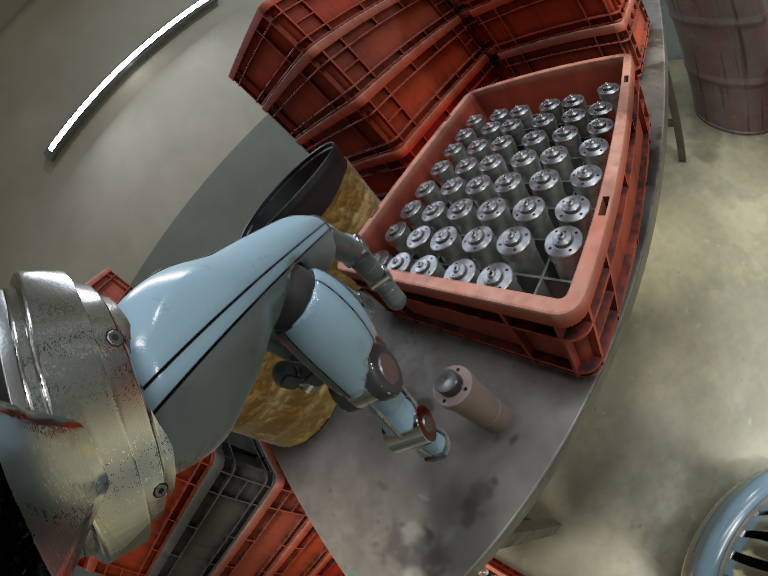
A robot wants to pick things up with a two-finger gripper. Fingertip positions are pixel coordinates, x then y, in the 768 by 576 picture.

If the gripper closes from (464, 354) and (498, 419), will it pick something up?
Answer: Yes

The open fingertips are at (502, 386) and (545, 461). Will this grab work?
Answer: No

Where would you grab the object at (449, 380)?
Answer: [[444, 424], [487, 368]]

